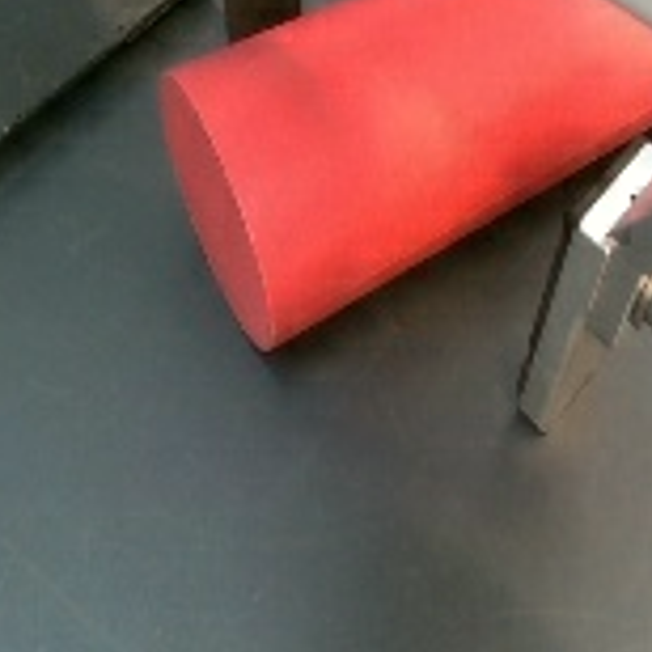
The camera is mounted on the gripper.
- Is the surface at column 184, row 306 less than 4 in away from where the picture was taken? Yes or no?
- no
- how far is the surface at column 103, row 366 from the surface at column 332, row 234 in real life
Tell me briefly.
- roughly 2.1 in
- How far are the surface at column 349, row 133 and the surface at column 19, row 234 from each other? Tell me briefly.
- Looks like 3.3 in.
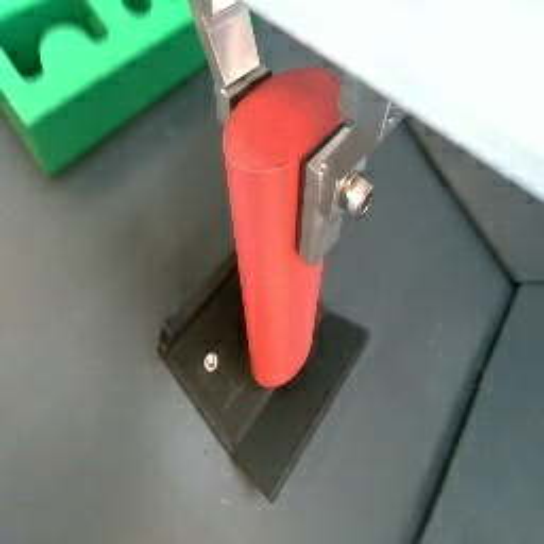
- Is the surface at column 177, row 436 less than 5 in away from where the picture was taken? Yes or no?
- no
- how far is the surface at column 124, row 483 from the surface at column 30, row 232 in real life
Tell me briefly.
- roughly 5.7 in
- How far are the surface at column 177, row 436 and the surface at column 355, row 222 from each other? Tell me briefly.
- Looks like 8.6 in.
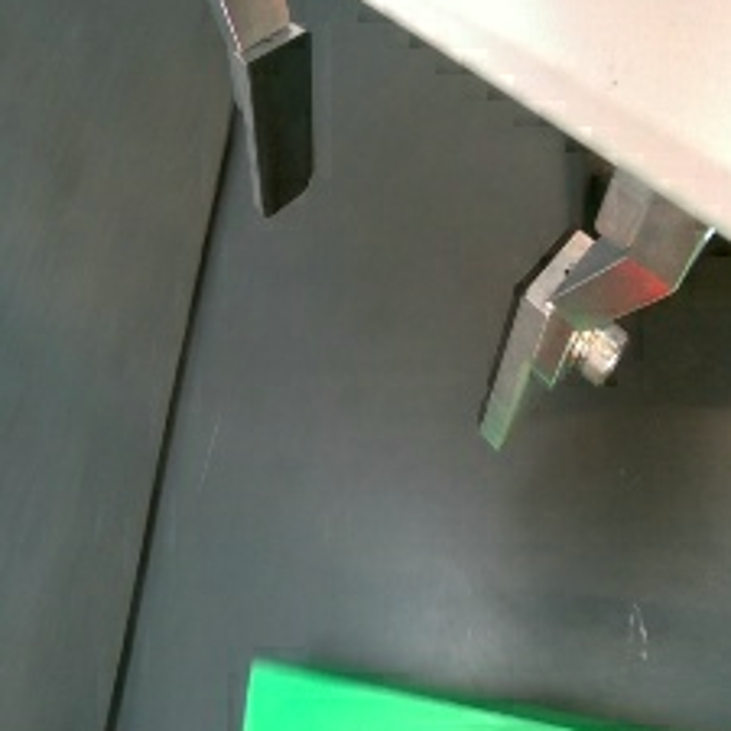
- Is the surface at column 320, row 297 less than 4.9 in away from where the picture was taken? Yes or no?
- no
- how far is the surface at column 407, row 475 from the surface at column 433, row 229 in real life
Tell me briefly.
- roughly 3.9 in
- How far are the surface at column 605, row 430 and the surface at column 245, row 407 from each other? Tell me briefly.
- Looks like 6.9 in.
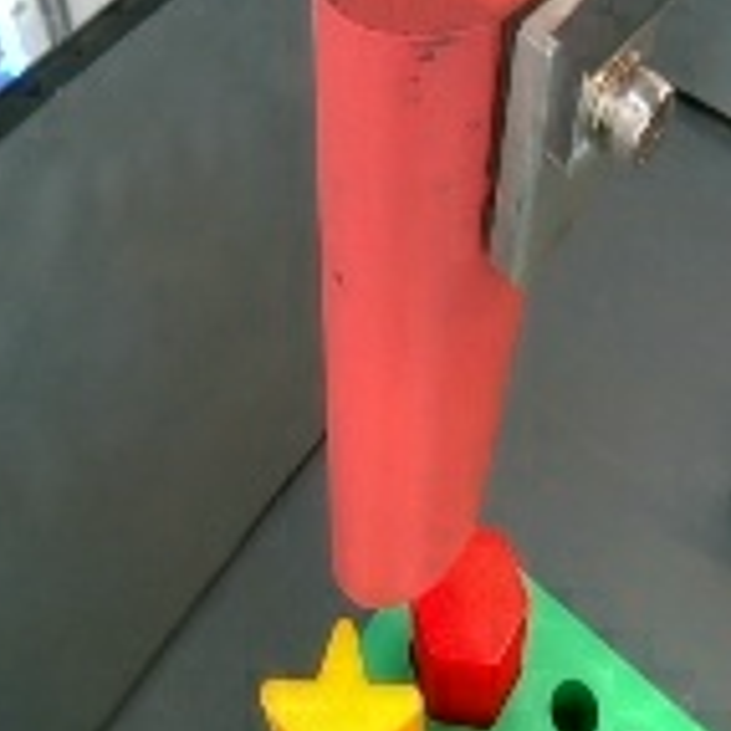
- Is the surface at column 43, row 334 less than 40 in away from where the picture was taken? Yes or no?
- yes
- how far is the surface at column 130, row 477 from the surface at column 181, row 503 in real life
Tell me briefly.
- roughly 1.2 in
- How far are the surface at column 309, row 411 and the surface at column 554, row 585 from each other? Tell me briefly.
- Looks like 6.4 in.
